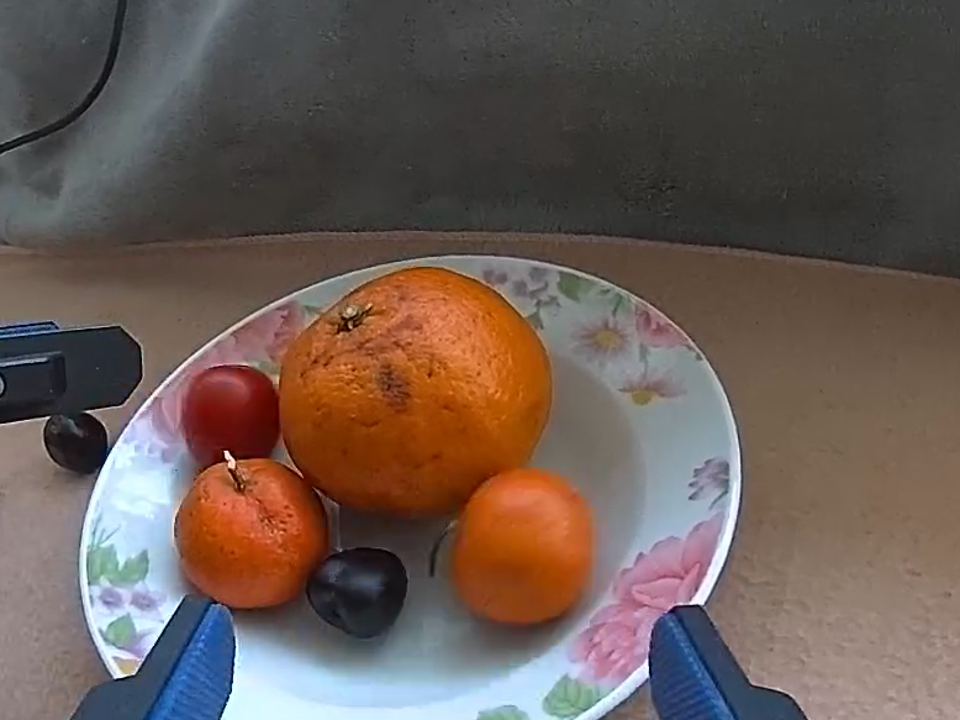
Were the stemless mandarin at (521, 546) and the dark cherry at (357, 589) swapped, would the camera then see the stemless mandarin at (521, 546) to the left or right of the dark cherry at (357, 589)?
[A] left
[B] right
A
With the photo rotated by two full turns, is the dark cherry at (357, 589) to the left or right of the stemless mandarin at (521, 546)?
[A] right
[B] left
B
